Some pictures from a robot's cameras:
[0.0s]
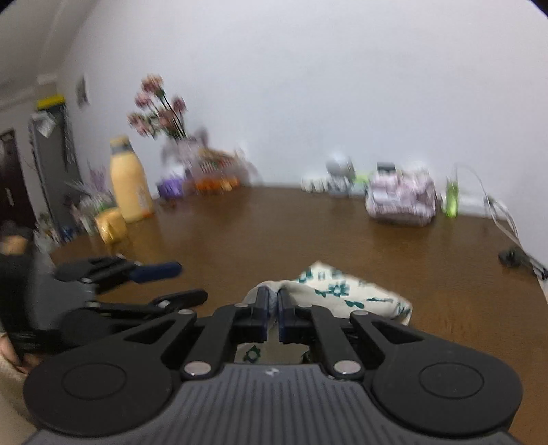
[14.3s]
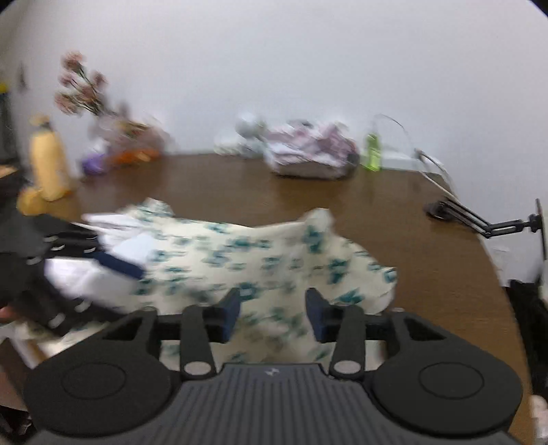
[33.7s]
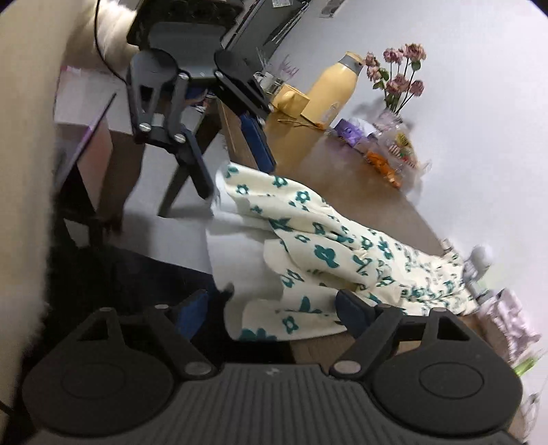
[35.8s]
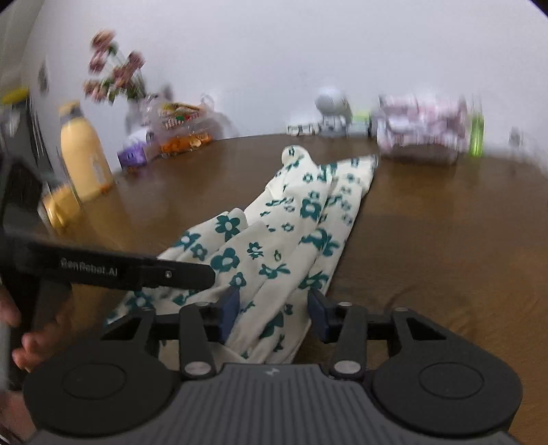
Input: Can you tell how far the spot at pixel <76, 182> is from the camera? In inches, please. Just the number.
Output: 25.9
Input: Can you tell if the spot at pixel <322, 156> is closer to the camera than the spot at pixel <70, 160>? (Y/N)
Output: Y
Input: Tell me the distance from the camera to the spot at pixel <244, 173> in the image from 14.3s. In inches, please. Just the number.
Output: 24.3
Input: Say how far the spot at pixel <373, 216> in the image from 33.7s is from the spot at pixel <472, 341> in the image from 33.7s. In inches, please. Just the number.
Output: 17.1
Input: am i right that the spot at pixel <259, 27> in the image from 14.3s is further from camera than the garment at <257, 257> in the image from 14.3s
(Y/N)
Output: Y
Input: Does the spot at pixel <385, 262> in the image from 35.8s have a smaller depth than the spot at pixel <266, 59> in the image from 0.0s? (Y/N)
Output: Y
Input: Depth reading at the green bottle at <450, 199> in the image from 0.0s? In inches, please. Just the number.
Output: 23.4
